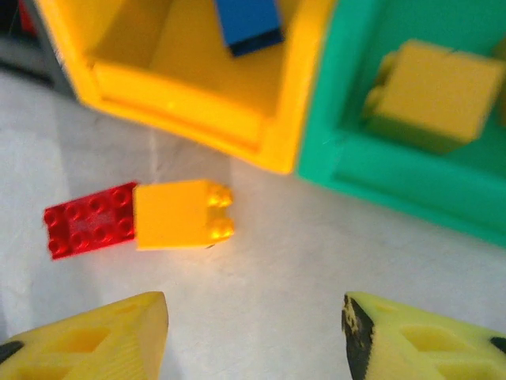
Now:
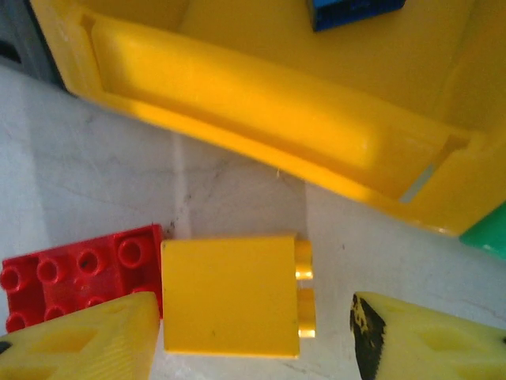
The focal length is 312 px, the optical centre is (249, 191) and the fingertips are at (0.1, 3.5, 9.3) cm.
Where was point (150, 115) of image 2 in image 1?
[131, 116]
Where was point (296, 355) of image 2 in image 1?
[205, 244]
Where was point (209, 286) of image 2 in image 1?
[159, 210]
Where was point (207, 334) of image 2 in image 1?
[158, 237]
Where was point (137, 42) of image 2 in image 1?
[119, 75]
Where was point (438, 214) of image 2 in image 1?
[274, 163]
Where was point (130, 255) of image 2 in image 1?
[119, 199]
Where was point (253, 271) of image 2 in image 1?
[183, 200]
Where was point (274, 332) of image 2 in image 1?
[193, 233]
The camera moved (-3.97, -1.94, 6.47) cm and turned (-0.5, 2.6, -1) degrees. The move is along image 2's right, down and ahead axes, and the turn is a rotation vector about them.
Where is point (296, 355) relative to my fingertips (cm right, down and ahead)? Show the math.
Match in image 1: (205, 244)
Lens distortion: small
With the camera's turn undone = (205, 244) rotated by (0.5, -2.6, 1) degrees = (190, 241)
Disparity in y = 241 - 355 = -114 px
Pixels from centre = 241 - 191 = 50 px
Depth = (focal length · move down - pixels from centre · move ahead) / disparity = (312 · (-1.94) - 50 · 6.47) / (-114) = (-605.28 - 323.5) / (-114) = -928.78 / (-114) = 8.1 cm
Right of the camera = (x - centre x) · depth / focal length = (296 - 249) · 8.1 / 312 = 1.2 cm
Down from the camera = (y - centre y) · depth / focal length = (355 - 191) · 8.1 / 312 = 4.3 cm
From the fingertips = (right, down, depth) - fingertips = (1.2, 4.3, 8.1) - (0.1, 3.5, 9.3) = (1.1, 0.8, -1.2) cm
Is that point where the fingertips would close? yes
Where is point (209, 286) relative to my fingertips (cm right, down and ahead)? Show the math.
Match in image 1: (159, 210)
Lens distortion: small
With the camera's turn undone = (159, 210) rotated by (0.5, -2.6, 1) degrees = (143, 206)
Disparity in y = 206 - 286 = -80 px
Pixels from centre = 206 - 191 = 15 px
Depth = (focal length · move down - pixels from centre · move ahead) / disparity = (312 · (-1.94) - 15 · 6.47) / (-80) = (-605.28 - 97.05) / (-80) = -702.33 / (-80) = 8.8 cm
Right of the camera = (x - centre x) · depth / focal length = (209 - 249) · 8.8 / 312 = -1.1 cm
Down from the camera = (y - centre y) · depth / focal length = (286 - 191) · 8.8 / 312 = 2.7 cm
From the fingertips = (right, down, depth) - fingertips = (-1.1, 2.7, 8.8) - (0.1, 3.5, 9.3) = (-1.2, -0.8, -0.5) cm
Is that point where the fingertips would close? yes
